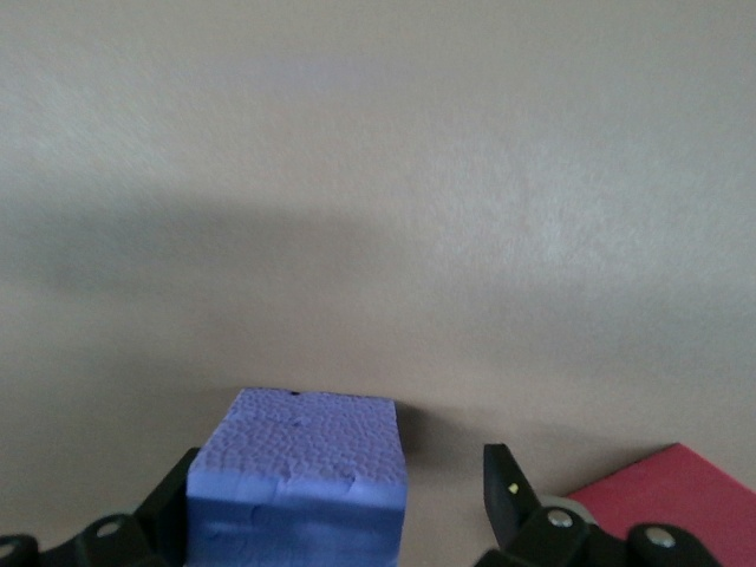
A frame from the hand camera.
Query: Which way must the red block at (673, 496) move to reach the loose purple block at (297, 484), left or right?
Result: Left
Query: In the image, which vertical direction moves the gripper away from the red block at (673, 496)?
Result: Up
